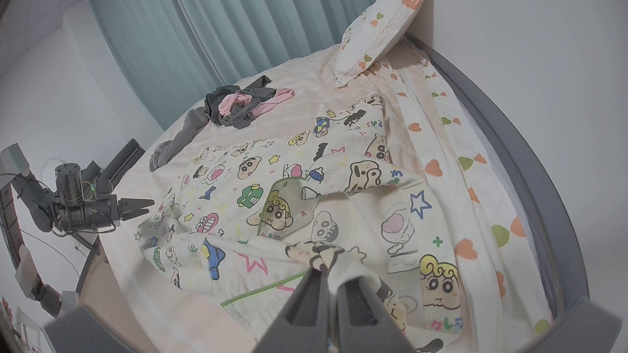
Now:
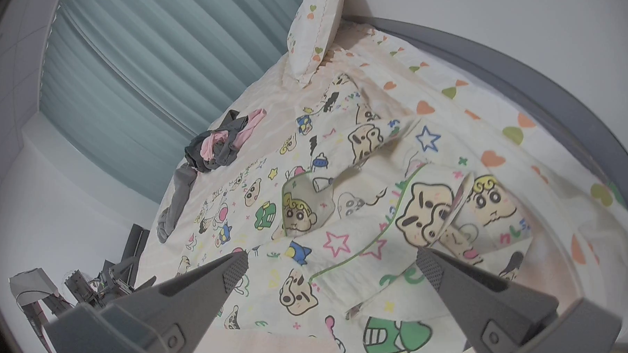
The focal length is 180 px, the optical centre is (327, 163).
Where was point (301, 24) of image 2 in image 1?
[362, 25]
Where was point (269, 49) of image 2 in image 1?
[325, 32]
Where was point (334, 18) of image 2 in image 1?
[394, 35]
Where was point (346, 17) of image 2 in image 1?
[409, 36]
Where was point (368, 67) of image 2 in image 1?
[404, 99]
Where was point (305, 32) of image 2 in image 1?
[362, 35]
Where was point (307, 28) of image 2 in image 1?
[366, 33]
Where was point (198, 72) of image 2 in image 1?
[250, 26]
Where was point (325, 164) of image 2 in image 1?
[319, 179]
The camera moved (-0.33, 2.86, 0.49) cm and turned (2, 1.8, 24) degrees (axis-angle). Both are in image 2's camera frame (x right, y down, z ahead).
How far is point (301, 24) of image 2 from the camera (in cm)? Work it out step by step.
Same point in image 1: (362, 25)
Lens distortion: too large to triangulate
Depth ≈ 46.4 cm
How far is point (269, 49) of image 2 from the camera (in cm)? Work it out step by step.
Same point in image 1: (325, 32)
Lens distortion: too large to triangulate
Depth ≈ 127.4 cm
